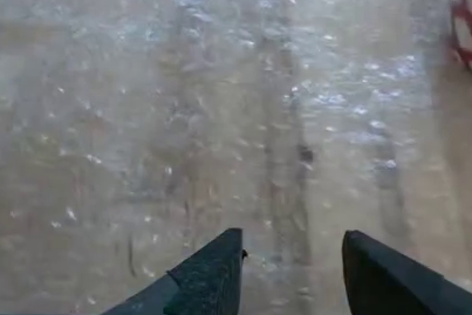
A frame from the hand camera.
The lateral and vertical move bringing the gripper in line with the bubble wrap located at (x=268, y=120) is 0 in left and 1 in up.
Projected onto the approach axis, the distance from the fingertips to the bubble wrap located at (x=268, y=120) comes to 2 in.
